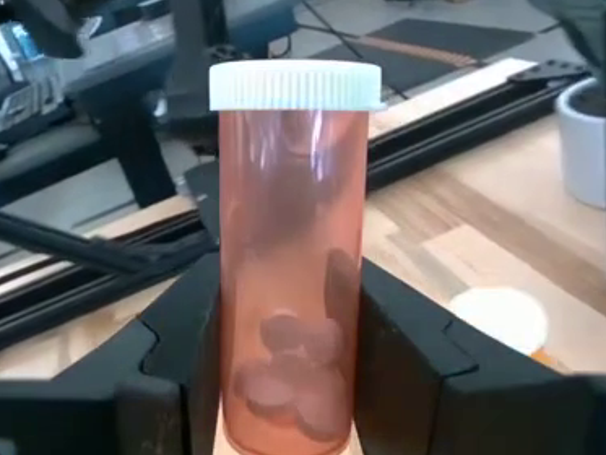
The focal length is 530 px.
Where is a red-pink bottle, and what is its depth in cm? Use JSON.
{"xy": [291, 294], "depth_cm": 7.9}
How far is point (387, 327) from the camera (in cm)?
7.2
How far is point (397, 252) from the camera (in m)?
0.437
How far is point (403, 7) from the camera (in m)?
4.693
